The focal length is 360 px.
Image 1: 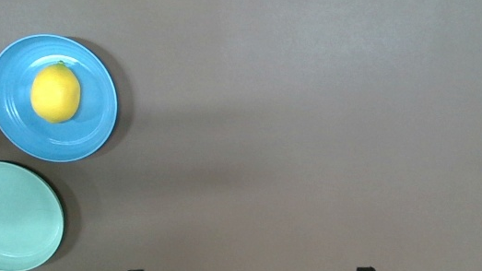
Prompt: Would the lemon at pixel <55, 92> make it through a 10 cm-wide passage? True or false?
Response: True.

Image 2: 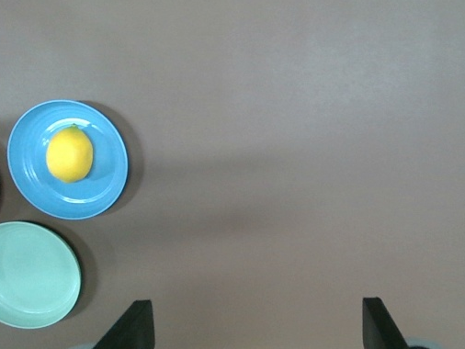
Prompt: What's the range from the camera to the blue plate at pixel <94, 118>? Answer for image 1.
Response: ~57.3 cm.

